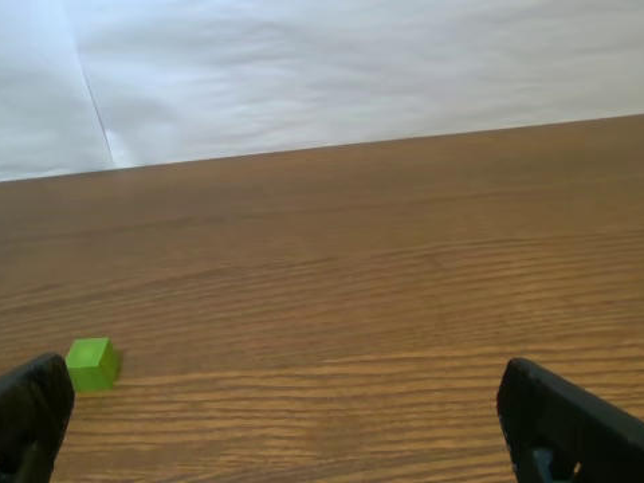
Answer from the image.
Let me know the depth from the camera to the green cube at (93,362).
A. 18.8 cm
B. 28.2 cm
B
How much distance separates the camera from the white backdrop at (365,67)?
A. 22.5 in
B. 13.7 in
A
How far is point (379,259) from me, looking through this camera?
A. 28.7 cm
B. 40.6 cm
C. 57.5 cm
B
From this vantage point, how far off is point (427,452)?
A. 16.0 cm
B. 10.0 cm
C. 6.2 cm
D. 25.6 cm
D
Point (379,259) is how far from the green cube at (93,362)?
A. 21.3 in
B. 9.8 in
B
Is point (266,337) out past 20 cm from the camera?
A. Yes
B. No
A
